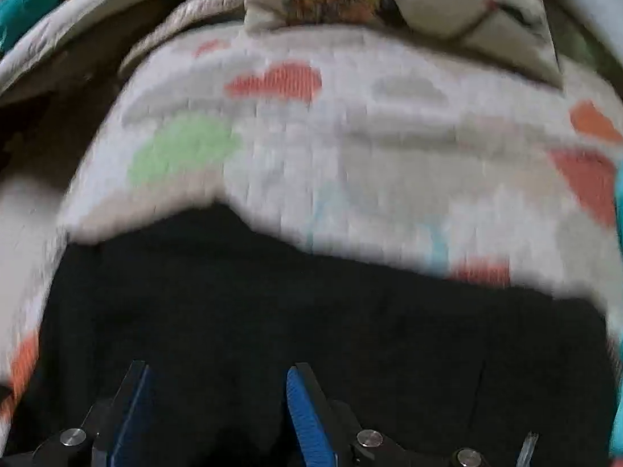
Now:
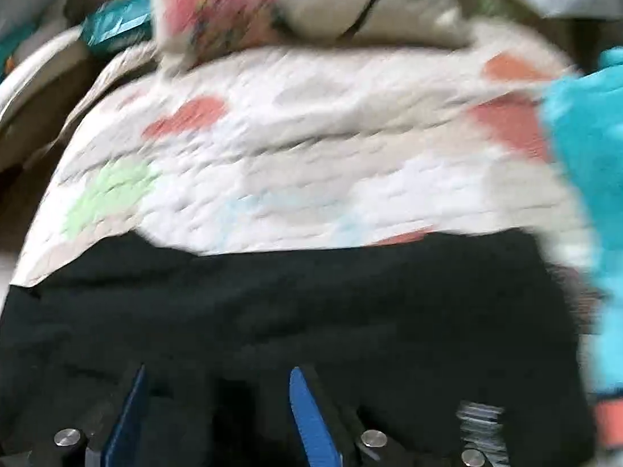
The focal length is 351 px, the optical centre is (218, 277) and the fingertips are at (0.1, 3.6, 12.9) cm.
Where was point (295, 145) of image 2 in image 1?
[392, 142]
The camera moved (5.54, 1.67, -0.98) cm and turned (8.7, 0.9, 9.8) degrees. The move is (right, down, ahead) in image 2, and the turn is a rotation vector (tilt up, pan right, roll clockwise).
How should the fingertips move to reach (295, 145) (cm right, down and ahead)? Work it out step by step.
In image 1: (392, 142)
Lens distortion: too large to triangulate
Depth by eye ≈ 27.1 cm
Right of the camera ≈ 6.4 cm
Down from the camera ≈ -10.9 cm
Offset = (right, down, depth) − fingertips = (6.4, -10.9, 27.1) − (0.1, 3.6, 12.9) = (6.3, -14.5, 14.2) cm
Would closing now pinch that exact spot? no
